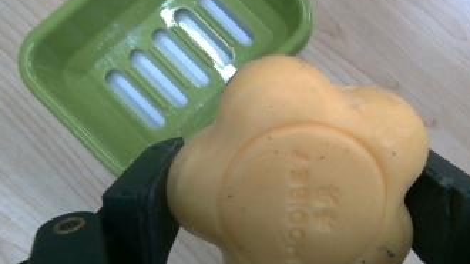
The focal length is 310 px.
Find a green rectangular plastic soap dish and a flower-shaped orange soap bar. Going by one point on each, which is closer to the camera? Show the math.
Green rectangular plastic soap dish: pixel (133, 57), depth ≈ 17.1 cm
Flower-shaped orange soap bar: pixel (291, 177), depth ≈ 6.3 cm
Comparison: 6.3 < 17.1
Closer to the camera: flower-shaped orange soap bar
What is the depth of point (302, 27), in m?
0.16
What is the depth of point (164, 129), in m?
0.17
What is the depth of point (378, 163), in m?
0.07
